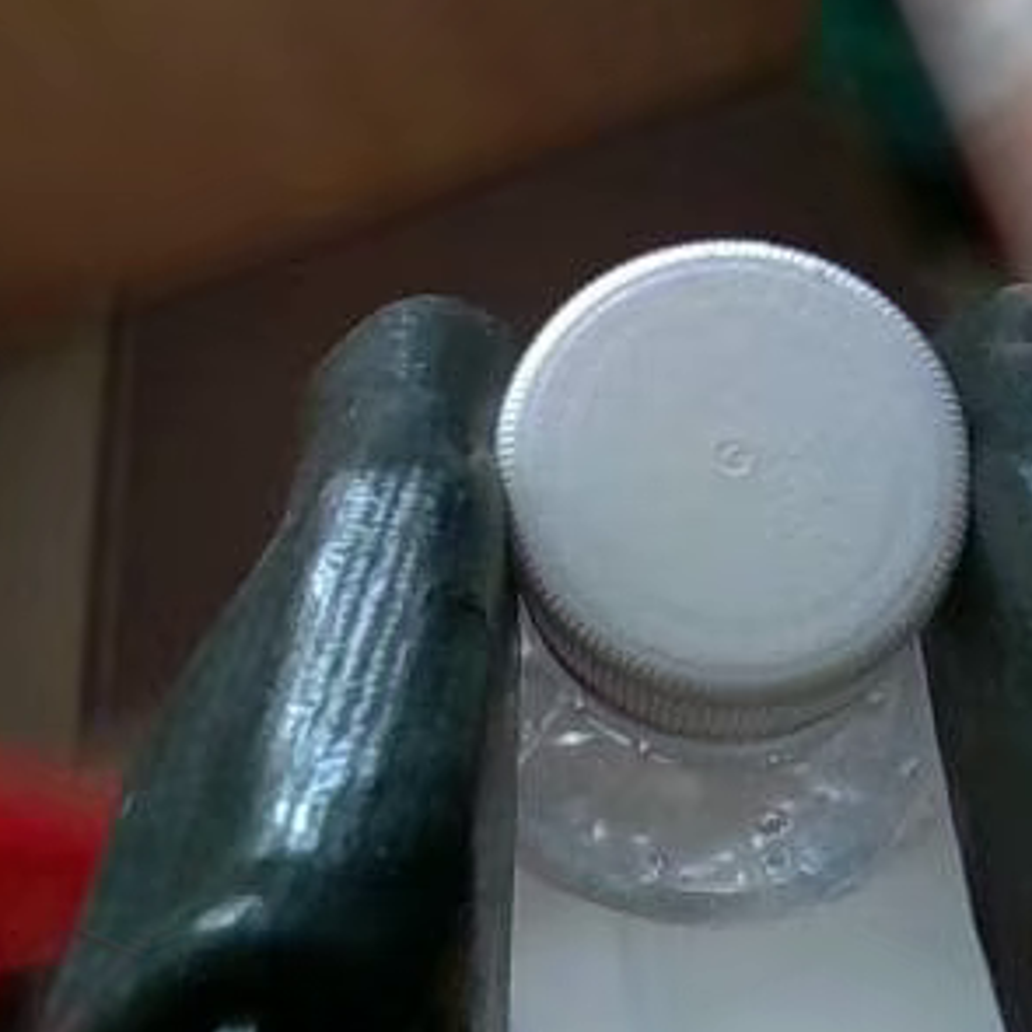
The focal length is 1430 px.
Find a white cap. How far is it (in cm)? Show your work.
Pixel: (732, 463)
Opposite edges: (691, 247), (787, 724)
Size in pixels = √((787 − 691)² + (724 − 247)²) = 487 px
True size ≈ 2.9 cm
Distance = focal length × true size ÷ size in pixels = 1430 × 2.9 ÷ 487 = 8.5 cm
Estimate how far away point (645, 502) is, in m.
0.08
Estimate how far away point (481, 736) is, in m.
0.06
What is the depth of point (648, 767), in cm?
9.9
